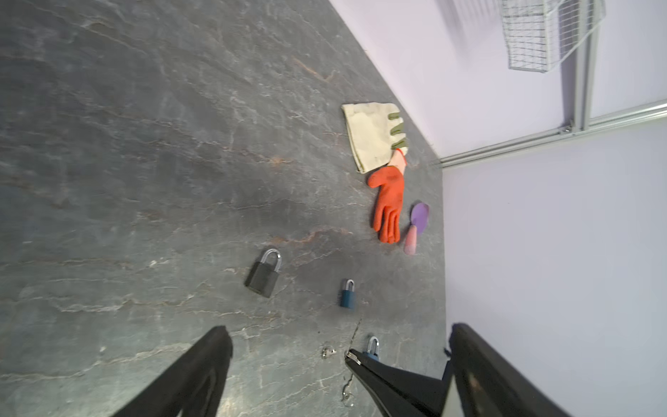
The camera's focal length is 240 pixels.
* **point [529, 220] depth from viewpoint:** 72.7 centimetres
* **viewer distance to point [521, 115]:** 71.2 centimetres
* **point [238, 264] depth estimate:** 27.2 centimetres
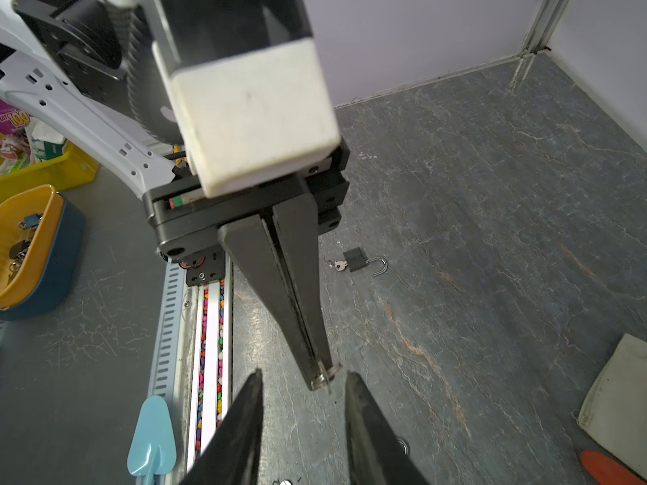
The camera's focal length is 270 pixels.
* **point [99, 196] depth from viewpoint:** 61.1 centimetres
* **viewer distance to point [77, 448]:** 38.7 centimetres
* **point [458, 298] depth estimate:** 41.4 centimetres
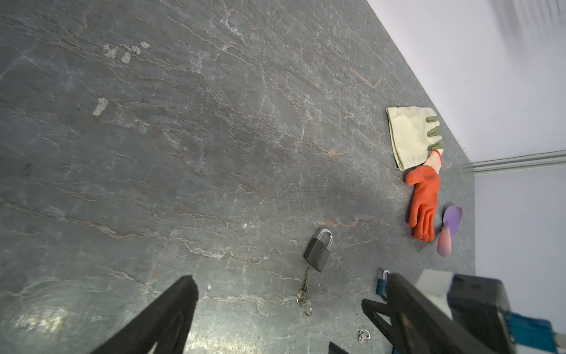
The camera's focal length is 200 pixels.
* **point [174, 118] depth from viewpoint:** 19.4 centimetres
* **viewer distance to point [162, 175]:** 18.3 centimetres
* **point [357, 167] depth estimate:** 34.7 centimetres
